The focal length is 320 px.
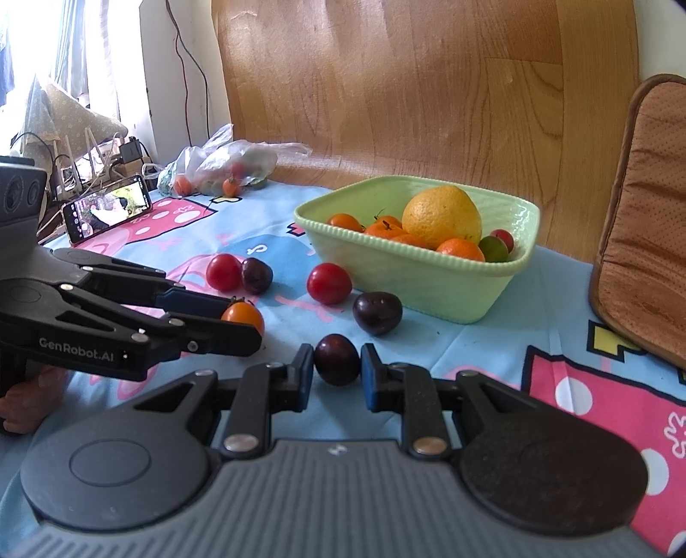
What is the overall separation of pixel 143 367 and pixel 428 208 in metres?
0.203

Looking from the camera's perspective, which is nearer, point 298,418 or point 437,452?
point 437,452

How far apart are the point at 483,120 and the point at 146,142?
799 millimetres

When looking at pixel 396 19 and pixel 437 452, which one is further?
pixel 396 19

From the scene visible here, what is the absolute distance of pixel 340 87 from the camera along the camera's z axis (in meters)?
0.415

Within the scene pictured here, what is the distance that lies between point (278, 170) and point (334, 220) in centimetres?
31.3

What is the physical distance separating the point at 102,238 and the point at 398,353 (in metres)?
0.447

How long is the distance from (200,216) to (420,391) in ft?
1.304

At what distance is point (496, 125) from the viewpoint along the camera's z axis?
0.300 meters

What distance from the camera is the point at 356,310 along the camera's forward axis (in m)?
0.187

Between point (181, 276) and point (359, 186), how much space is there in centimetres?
18.8

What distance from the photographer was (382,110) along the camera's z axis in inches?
15.39

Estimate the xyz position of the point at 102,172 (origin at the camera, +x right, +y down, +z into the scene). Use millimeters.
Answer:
(-628, -280, 656)

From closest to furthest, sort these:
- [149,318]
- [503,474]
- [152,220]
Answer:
[503,474]
[149,318]
[152,220]

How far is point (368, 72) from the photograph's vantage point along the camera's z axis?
1.207 ft

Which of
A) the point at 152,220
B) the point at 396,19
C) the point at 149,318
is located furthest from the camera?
the point at 152,220

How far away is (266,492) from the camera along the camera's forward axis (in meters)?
0.041

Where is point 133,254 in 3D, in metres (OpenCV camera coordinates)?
(-0.236, -0.026, 0.319)

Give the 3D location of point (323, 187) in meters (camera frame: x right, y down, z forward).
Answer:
(-0.021, -0.137, 0.478)

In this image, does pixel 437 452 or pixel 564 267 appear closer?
pixel 437 452

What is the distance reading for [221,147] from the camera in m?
0.476

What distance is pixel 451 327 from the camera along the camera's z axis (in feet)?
0.615

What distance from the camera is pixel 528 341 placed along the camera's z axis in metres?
0.167
